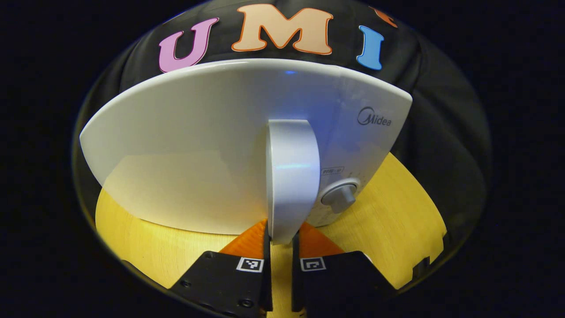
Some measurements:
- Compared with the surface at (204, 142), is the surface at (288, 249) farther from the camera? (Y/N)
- Y
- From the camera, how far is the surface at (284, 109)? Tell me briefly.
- I'd say 0.068 m.
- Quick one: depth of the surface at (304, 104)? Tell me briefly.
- About 0.067 m from the camera.
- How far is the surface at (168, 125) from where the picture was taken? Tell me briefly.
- Close to 0.063 m.
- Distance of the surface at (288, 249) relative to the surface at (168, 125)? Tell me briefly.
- Around 0.227 m.
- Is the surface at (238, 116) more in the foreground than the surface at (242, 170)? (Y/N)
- Y
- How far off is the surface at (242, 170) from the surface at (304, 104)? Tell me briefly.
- Best guess: 0.062 m.
